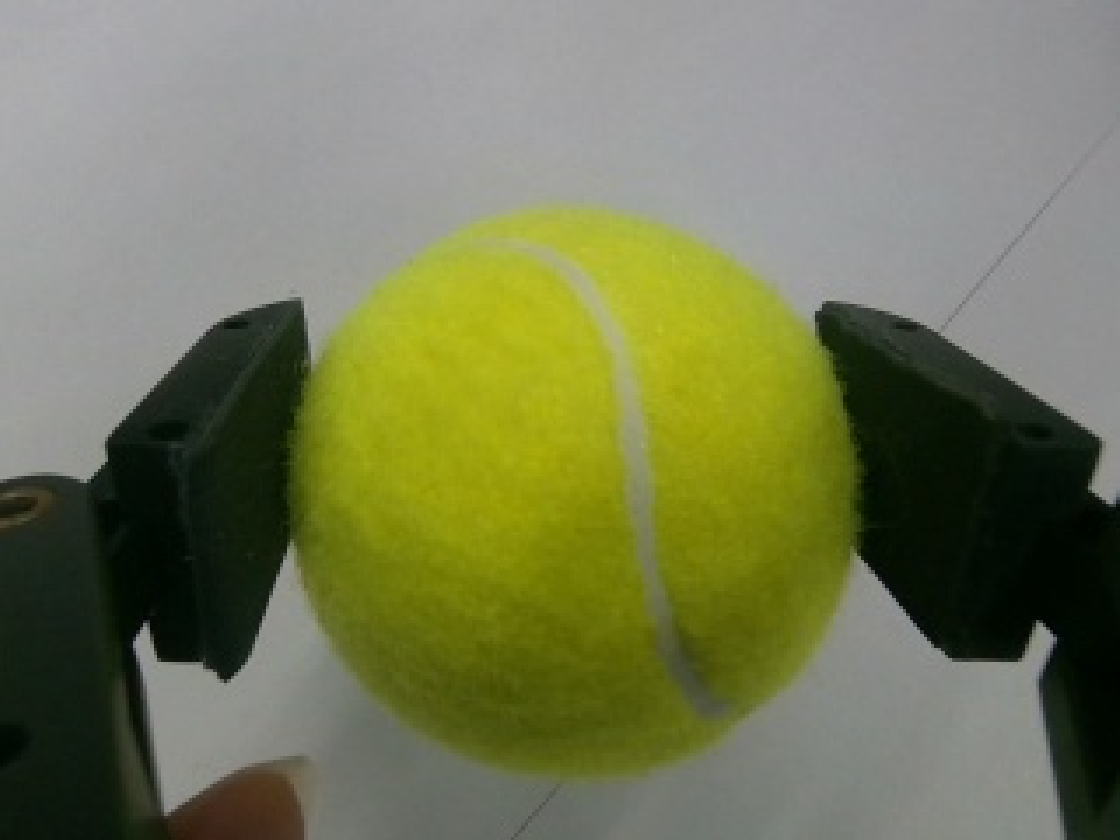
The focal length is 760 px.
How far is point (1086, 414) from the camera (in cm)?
19.2
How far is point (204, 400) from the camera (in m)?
0.08
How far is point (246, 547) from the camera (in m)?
0.09
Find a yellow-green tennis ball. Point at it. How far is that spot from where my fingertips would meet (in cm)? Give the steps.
Where the fingertips would meet: at (544, 387), depth ≈ 10.8 cm
Yellow-green tennis ball: at (575, 481), depth ≈ 7.6 cm
Forward = object depth − fingertip depth = 7.6 − 10.8 = -3.2 cm
Right of the fingertips ≈ 0.2 cm
Down from the fingertips ≈ 1.1 cm
Total distance = √(forward² + right² + down²) = √((-3.2)² + 0.2² + 1.1²) = 3.4 cm
